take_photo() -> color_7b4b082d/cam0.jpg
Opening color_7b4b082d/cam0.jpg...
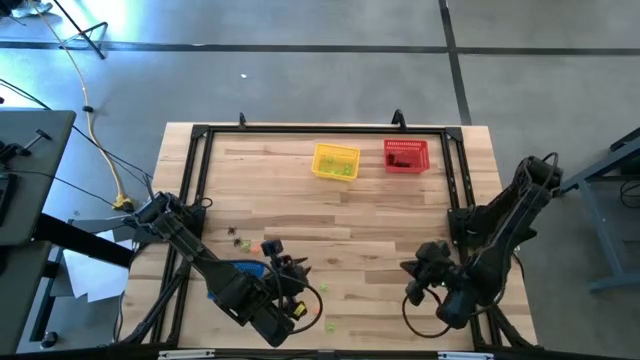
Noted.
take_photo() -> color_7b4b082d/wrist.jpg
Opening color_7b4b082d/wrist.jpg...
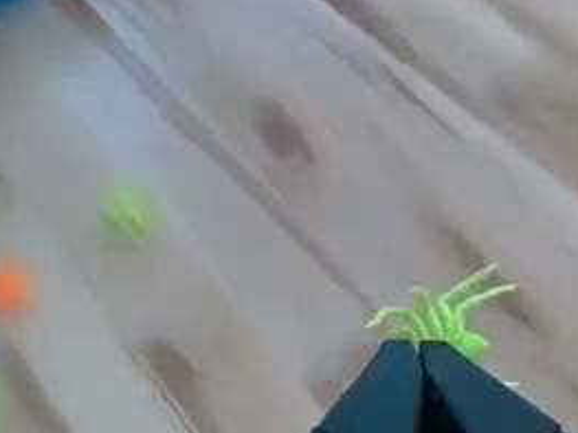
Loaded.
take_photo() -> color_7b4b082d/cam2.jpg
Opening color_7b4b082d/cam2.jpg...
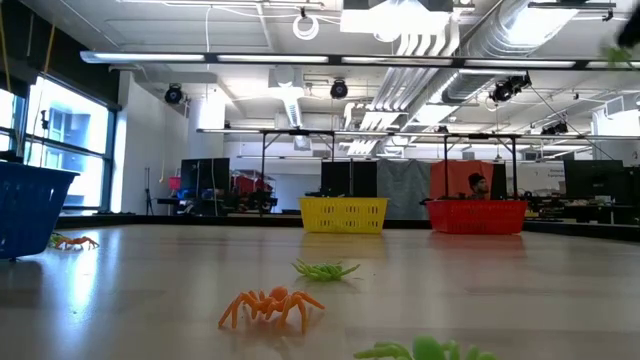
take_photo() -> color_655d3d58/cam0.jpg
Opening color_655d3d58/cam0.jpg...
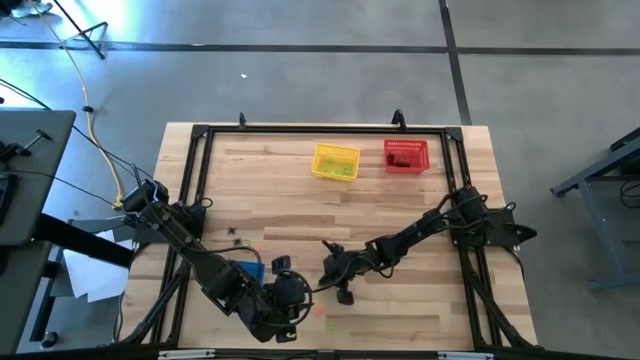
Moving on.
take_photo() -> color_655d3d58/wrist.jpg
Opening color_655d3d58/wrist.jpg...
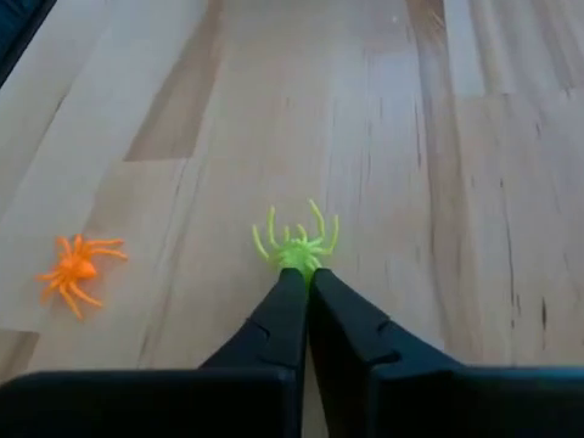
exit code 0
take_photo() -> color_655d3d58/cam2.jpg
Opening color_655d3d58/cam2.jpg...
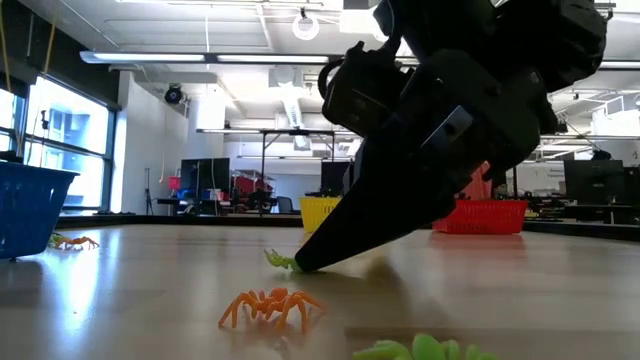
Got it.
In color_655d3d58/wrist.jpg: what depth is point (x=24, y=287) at The z-distance from the camera to point (x=24, y=287) is 12.8 centimeters.
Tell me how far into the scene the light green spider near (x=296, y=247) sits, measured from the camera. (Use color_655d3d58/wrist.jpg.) From where the picture was taken, the light green spider near (x=296, y=247) is about 10.9 centimeters away.
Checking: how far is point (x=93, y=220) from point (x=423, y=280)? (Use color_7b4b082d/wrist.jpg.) The Euclidean distance from point (x=93, y=220) to point (x=423, y=280) measures 16.6 centimeters.
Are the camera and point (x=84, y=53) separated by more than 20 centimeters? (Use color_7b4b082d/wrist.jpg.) yes
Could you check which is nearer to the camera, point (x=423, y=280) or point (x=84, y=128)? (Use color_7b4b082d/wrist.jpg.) Of point (x=423, y=280) and point (x=84, y=128), the one in front from the camera's view is point (x=423, y=280).
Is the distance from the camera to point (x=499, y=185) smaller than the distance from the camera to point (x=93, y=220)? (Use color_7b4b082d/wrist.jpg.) yes
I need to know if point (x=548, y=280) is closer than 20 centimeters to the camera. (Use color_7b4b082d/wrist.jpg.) no
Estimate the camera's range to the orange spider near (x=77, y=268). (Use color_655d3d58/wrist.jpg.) The orange spider near (x=77, y=268) lies at roughly 12.4 centimeters from the camera.
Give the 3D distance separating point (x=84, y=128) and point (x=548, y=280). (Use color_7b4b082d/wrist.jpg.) The distance from point (x=84, y=128) to point (x=548, y=280) is 24.7 centimeters.
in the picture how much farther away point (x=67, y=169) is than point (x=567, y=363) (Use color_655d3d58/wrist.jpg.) Seen from the camera, point (x=67, y=169) lies further off than point (x=567, y=363) by about 6.7 centimeters.
